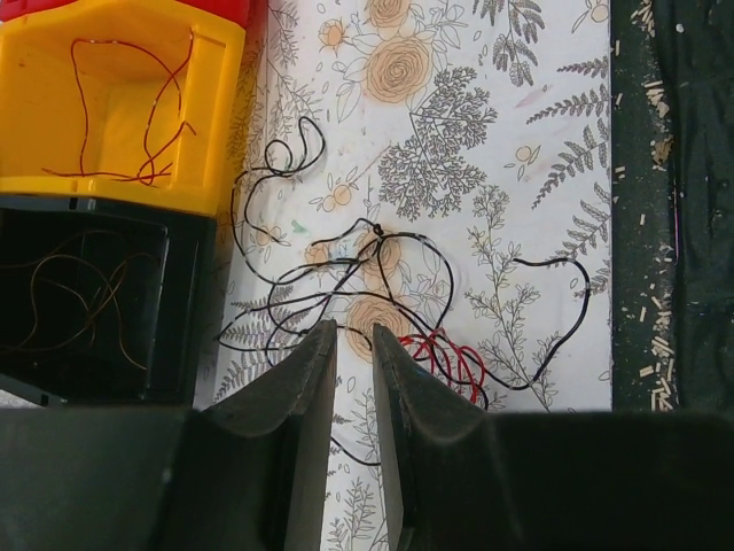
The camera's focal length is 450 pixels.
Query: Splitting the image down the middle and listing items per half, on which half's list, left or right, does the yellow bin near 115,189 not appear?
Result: Right.
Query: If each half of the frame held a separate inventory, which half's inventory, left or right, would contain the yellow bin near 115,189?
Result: Left.
